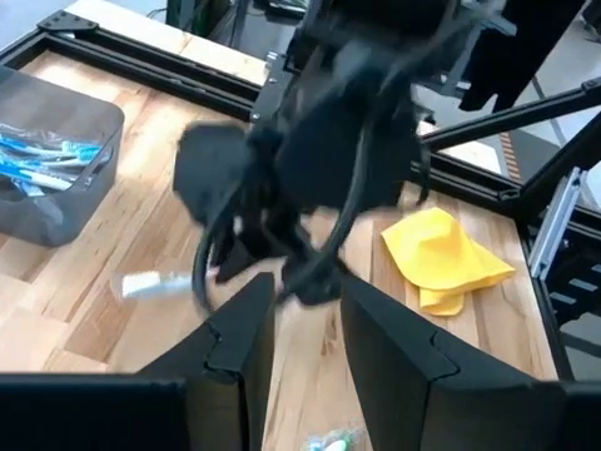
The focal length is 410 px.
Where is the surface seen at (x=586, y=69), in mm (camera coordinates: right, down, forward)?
(2822, -1542, 4185)

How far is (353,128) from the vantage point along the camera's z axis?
18.4 cm

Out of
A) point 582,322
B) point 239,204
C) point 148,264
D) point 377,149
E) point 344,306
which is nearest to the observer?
point 344,306

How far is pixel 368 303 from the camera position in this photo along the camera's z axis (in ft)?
0.29

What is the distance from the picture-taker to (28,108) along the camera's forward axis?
408mm

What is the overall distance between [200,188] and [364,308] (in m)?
0.18

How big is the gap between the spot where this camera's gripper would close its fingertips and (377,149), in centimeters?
10.0

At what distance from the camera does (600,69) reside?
4.32 m

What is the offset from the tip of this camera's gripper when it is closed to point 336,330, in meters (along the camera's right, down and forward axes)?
(0.033, 0.085, 0.300)

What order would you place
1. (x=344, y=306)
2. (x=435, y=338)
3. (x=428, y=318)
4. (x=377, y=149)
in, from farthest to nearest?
(x=428, y=318), (x=377, y=149), (x=344, y=306), (x=435, y=338)

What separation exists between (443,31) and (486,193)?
461 mm

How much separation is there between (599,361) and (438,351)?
2.23 meters

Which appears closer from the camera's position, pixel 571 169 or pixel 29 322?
pixel 29 322

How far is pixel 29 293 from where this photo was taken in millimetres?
331

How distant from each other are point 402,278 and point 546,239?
23.1cm

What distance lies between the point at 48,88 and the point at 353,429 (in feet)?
1.42

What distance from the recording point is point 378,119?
182mm

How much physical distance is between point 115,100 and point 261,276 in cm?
51.1

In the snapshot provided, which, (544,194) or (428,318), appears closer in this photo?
(428,318)

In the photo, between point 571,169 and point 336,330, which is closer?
point 336,330

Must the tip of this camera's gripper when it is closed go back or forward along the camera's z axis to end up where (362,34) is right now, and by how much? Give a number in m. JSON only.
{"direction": "forward", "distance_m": 0.107}

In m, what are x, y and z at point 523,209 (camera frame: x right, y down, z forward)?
(0.327, -0.023, 0.616)

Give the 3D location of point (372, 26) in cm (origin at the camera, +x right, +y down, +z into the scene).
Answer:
(3.8, -10.7, 22.1)

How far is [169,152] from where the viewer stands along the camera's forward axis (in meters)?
0.49

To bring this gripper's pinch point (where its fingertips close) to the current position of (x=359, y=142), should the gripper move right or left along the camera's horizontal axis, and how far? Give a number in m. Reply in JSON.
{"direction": "right", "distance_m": 0.024}

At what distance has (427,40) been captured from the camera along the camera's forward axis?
221mm

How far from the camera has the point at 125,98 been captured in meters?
0.53
